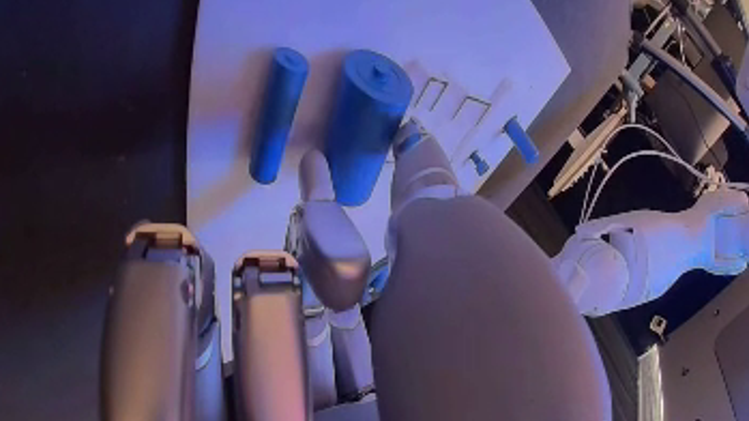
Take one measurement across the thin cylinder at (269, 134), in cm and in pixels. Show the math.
Real size ≈ 5.0 cm
Opposite edges: (256, 182), (294, 52)
Size in pixels = √((294 - 256)² + (182 - 52)²) = 135 px
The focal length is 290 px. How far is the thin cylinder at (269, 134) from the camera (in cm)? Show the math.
Depth = focal length · real size / size in pixels = 290 · 5.0 / 135 = 10.7 cm
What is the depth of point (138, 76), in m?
0.07
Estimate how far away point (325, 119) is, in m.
0.14
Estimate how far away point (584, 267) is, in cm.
34.0
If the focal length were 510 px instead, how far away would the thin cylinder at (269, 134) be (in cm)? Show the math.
Depth = focal length · real size / size in pixels = 510 · 5.0 / 135 = 18.9 cm
